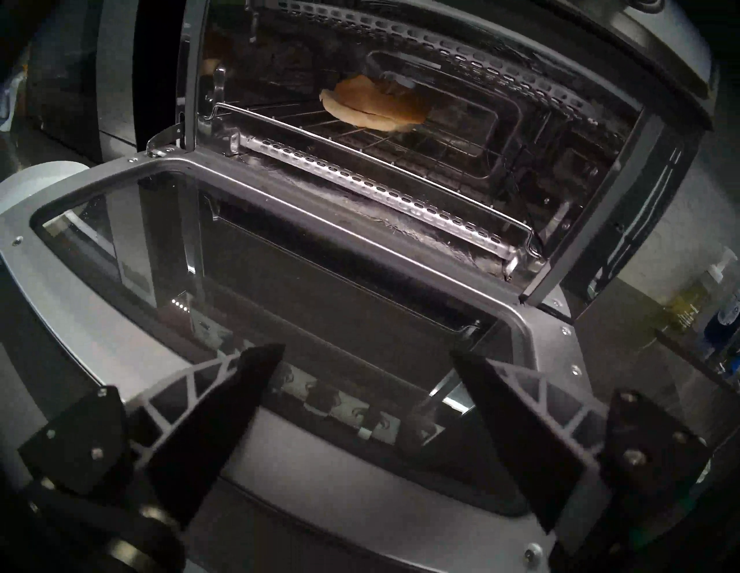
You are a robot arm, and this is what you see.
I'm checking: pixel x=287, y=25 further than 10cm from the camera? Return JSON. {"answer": true}
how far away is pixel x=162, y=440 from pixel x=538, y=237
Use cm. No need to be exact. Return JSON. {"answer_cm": 24}
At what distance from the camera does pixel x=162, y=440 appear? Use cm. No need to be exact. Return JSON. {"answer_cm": 6}
